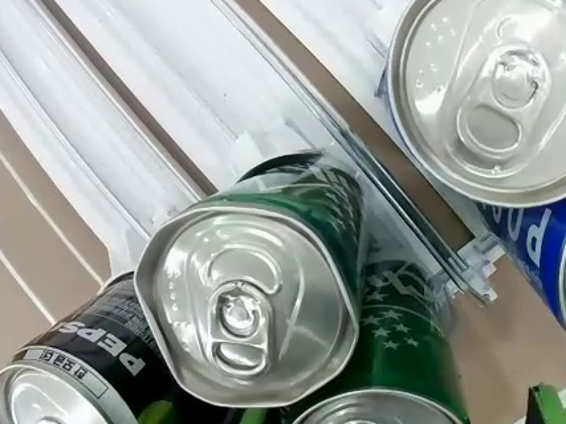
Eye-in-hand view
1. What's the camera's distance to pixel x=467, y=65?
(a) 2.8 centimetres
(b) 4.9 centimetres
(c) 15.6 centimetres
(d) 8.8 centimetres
d
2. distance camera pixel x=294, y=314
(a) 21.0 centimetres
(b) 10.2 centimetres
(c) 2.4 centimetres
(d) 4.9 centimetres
b
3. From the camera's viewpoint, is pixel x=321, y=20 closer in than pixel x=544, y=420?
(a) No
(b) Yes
a
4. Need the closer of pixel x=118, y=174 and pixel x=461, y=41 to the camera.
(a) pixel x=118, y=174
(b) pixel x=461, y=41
b
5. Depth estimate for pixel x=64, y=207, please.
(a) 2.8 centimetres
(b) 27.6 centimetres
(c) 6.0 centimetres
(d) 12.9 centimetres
b
